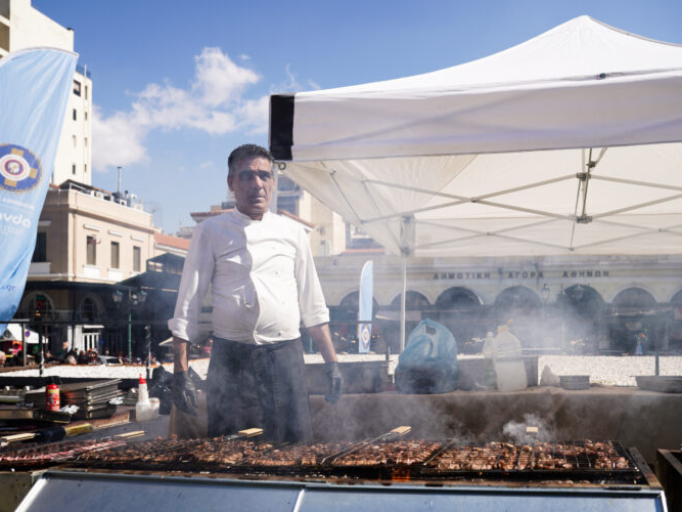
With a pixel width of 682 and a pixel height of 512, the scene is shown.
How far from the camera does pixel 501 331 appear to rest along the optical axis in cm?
432

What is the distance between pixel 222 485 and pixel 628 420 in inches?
118

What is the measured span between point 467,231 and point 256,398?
4.02 m

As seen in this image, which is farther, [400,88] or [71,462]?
[400,88]

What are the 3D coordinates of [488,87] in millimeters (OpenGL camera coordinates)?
(703, 802, -2733)

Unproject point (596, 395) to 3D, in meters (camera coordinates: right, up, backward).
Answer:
(1.69, -0.92, -3.78)

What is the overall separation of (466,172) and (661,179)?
161 centimetres

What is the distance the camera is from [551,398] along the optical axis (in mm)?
3822

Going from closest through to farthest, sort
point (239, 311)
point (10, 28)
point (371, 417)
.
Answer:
point (239, 311), point (371, 417), point (10, 28)

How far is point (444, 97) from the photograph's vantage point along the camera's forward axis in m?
2.77

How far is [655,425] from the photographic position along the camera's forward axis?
3.69 m

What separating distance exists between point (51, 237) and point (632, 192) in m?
30.4

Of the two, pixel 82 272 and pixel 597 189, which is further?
pixel 82 272

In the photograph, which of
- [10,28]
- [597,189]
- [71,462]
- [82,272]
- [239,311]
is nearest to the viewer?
[71,462]

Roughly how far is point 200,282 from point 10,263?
4917 millimetres

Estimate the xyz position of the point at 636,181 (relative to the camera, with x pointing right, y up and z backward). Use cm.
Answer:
(241, 61, -466)

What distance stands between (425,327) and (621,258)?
1077 inches

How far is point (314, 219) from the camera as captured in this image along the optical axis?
1912 inches

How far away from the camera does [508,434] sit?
3658mm

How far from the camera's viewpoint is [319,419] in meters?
3.79

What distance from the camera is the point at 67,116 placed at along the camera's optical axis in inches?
1713

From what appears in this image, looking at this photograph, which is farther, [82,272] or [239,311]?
[82,272]

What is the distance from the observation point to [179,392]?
8.78 ft
